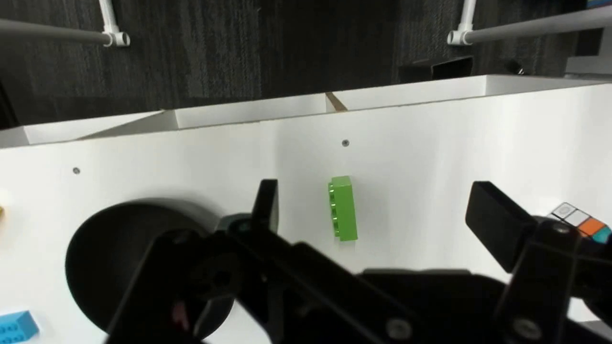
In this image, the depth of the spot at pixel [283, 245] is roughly 9.8cm.
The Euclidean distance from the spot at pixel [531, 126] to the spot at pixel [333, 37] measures 81.5cm.
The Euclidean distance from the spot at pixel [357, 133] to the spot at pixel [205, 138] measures 16.3cm.
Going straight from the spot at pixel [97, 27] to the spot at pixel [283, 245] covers 126.9cm.
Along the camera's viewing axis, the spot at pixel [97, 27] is 108.6cm out.
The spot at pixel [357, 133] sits 37.1cm from the camera.
